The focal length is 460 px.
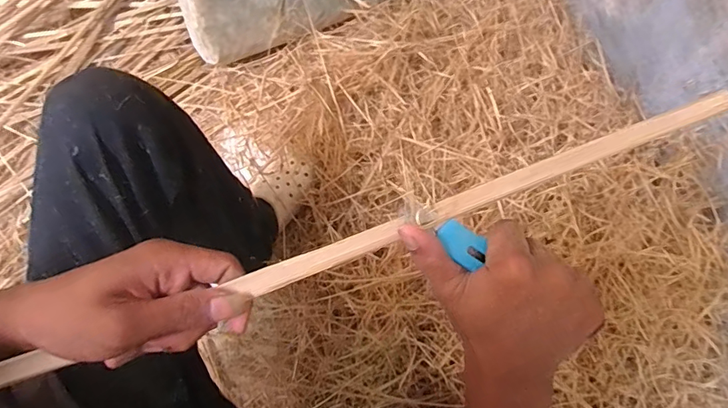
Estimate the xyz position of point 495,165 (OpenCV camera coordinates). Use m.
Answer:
(0.219, -0.064, 0.775)

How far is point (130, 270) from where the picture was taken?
0.848ft

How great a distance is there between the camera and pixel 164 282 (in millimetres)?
269

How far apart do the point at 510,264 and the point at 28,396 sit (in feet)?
1.459

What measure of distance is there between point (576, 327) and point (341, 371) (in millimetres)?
544

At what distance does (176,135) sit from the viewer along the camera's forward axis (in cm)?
50.1

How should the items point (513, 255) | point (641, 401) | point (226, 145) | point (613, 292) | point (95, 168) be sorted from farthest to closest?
point (226, 145), point (641, 401), point (613, 292), point (95, 168), point (513, 255)

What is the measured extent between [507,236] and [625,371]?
48.5 centimetres

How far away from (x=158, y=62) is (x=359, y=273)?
0.627 metres

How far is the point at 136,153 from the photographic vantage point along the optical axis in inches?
18.03

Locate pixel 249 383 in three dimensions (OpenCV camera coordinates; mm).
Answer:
(-202, 318, 802)

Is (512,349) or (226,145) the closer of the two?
(512,349)

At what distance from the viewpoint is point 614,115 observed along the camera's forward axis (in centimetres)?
71.5

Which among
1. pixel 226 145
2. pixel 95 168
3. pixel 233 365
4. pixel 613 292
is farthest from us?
pixel 226 145

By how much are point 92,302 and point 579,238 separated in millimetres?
585

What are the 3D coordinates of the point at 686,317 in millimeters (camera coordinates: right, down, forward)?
(390, 138, 556)

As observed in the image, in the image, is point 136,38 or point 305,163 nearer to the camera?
point 305,163

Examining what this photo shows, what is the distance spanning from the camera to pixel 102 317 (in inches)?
9.62

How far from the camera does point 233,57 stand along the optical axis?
36.69 inches

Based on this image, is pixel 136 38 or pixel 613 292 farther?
pixel 136 38

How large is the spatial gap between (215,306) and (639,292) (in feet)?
1.763

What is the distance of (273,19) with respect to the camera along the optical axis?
0.886 m

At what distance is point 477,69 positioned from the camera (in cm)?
87.9
